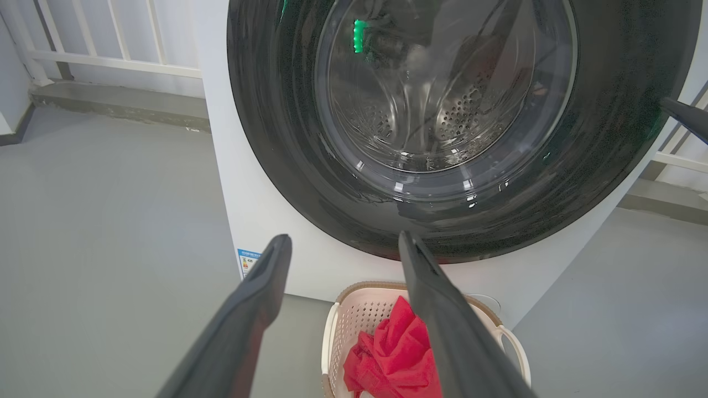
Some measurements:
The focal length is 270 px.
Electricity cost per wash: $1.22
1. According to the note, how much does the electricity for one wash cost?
$1.22 per wash
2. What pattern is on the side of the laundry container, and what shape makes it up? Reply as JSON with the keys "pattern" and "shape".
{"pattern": "perforated", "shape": "small holes"}
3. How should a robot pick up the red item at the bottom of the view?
Pinch a raised fold of the fabric and lift it slowly so it doesn't snag on the basket.
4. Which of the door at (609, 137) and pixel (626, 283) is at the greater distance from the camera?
pixel (626, 283)
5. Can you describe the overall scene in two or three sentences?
A white front-loading washing machine with a large dark round door stands on a smooth grey floor, with white railings behind it. In front of it sits a light-coloured basket holding red fabric. Two dark gripper fingers reach into the view from the bottom.
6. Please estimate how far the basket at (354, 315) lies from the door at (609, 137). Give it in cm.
41 cm
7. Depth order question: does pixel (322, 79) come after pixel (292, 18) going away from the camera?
yep
